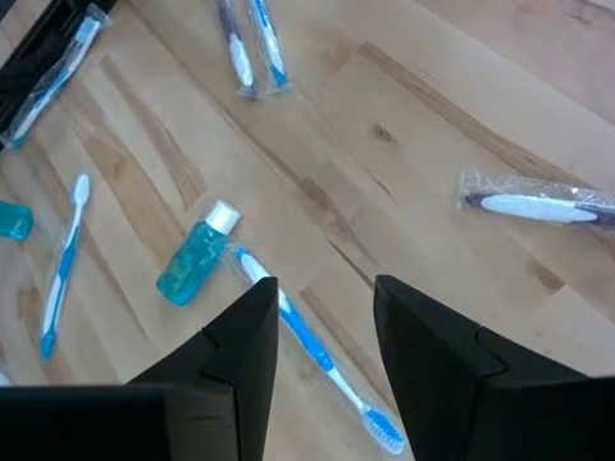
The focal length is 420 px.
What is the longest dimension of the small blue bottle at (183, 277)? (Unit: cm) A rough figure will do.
9
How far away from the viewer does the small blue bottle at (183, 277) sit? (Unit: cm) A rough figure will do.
34
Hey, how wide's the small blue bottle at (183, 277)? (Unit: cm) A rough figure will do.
3
